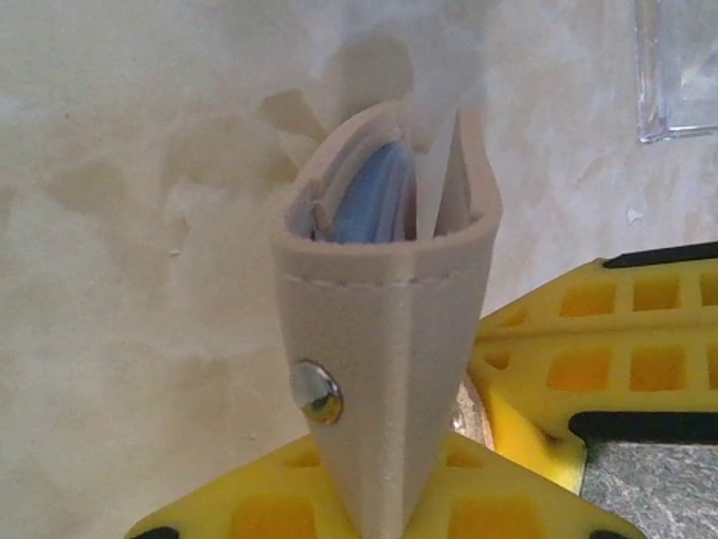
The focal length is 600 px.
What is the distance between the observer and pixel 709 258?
0.106 meters

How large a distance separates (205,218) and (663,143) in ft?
0.714

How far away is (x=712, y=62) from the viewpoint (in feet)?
0.808

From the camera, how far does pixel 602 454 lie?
8.1cm

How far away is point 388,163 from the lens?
108 mm

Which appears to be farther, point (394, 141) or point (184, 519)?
point (394, 141)

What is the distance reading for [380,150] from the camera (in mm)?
110

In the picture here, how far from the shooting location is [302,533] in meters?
0.074

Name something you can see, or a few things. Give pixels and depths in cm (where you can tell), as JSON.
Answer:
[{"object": "tan card holder", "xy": [380, 290], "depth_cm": 5.2}, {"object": "clear plastic case", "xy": [709, 13]}]

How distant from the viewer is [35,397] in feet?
0.273

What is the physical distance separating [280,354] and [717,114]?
0.674 feet

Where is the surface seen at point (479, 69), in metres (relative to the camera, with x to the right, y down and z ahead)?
(0.029, -0.048, 0.142)

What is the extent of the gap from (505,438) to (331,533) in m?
0.041

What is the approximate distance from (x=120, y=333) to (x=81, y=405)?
0.44 inches

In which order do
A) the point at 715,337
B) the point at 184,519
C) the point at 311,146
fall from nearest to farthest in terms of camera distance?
the point at 184,519, the point at 715,337, the point at 311,146

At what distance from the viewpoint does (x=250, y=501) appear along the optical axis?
0.073m

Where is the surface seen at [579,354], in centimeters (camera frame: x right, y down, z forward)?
(3.7, 1.4, 9.9)

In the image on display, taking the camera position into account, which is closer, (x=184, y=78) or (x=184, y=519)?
(x=184, y=519)
